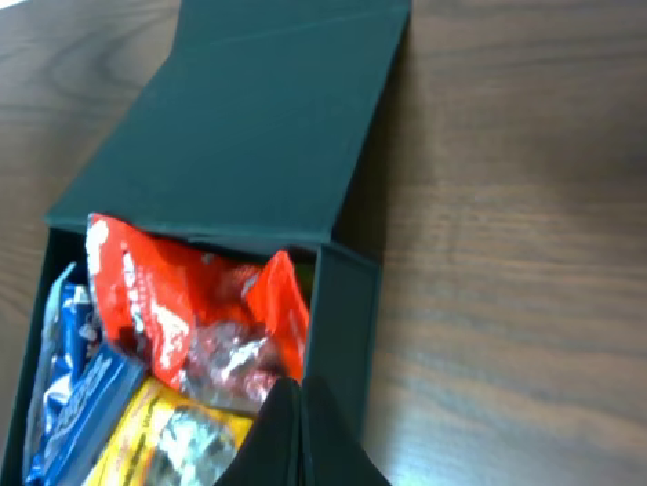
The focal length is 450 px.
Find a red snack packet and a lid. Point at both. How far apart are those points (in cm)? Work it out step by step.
Red snack packet: at (207, 312), depth ≈ 23.5 cm
Lid: at (225, 159), depth ≈ 25.4 cm
Difference across the image ≈ 8.4 cm
Depth difference = 25.4 - 23.5 = 1.9 cm
Total distance = √(difference across the image² + depth difference²) = √(8.4² + 1.9²) = 8.6 cm
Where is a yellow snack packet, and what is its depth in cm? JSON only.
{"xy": [177, 439], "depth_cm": 23.5}
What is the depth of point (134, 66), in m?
0.40
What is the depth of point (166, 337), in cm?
25.0
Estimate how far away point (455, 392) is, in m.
0.23
